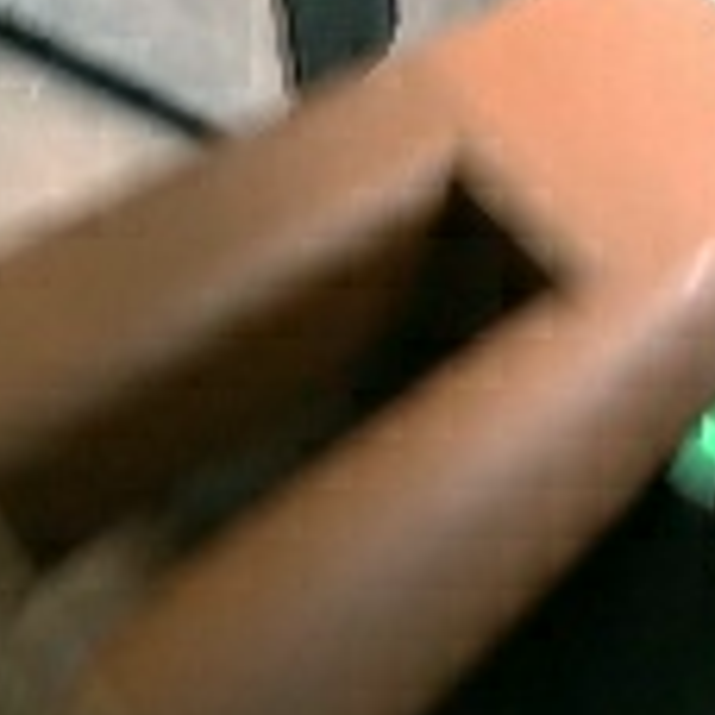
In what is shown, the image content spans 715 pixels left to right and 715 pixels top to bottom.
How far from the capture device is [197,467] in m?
0.128

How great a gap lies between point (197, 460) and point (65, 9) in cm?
25.8

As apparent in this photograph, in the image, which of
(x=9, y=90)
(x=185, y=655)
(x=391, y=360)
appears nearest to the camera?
(x=185, y=655)

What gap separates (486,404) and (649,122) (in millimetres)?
58

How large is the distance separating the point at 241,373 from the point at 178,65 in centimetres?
28.8

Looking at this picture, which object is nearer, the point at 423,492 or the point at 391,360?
the point at 423,492

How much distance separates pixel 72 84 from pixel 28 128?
0.206ft

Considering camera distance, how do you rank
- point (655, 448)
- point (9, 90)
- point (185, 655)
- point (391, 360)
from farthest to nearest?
point (9, 90) > point (391, 360) > point (655, 448) > point (185, 655)

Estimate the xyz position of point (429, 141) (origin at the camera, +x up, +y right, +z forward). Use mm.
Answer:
(23, 11, 140)

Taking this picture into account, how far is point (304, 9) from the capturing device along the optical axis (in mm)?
156

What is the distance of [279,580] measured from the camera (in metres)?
0.098

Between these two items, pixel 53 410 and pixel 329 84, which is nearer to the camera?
pixel 53 410

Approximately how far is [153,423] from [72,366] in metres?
0.011

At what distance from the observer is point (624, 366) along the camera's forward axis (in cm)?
12.2

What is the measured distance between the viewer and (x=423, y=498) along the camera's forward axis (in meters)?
0.106

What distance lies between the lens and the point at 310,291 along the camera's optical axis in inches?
5.02

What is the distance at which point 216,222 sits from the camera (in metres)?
0.125

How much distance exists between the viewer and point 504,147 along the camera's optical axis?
142mm

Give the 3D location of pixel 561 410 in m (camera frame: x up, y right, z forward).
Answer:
(-0.005, 0.025, 0.116)

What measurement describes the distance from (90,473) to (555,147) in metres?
0.074

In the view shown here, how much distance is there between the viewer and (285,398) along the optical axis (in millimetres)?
134

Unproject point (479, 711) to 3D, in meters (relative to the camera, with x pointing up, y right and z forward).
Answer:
(-0.043, 0.020, 0.155)
